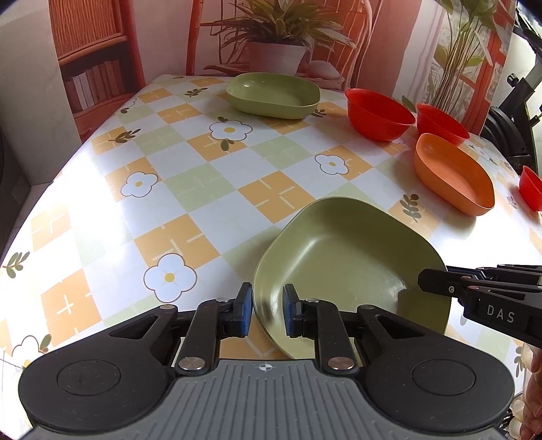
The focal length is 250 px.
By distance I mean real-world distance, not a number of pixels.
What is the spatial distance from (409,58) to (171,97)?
1.987 feet

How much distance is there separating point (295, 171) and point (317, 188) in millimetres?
34

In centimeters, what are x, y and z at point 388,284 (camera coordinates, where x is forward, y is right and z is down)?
(19.4, 10.4, 4.8)

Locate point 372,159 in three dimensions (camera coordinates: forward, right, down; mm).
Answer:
(319, 147, -95)

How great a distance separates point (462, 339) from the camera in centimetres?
17.0

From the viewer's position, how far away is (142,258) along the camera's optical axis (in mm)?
200

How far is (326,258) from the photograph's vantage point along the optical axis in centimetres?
20.5

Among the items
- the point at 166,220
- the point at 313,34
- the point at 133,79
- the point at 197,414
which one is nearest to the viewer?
the point at 197,414

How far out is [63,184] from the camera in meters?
0.247

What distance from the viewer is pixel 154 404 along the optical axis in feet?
0.137

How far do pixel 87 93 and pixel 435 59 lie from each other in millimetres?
947

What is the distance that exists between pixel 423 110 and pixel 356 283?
41.8 cm

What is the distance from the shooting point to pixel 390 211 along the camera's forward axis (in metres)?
0.261

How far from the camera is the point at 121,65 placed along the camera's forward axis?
17.92 inches

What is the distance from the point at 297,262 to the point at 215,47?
0.553m

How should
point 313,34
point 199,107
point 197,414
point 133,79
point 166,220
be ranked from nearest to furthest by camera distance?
point 197,414 < point 166,220 < point 199,107 < point 313,34 < point 133,79

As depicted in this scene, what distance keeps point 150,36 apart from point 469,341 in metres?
0.765

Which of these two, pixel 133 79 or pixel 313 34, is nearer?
pixel 313 34

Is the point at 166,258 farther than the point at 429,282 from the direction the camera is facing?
Yes

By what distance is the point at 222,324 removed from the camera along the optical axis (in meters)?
0.093

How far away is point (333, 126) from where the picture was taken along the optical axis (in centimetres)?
36.2

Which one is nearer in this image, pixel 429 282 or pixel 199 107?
pixel 429 282

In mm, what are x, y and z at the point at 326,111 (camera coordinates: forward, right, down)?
(397, 105, -203)
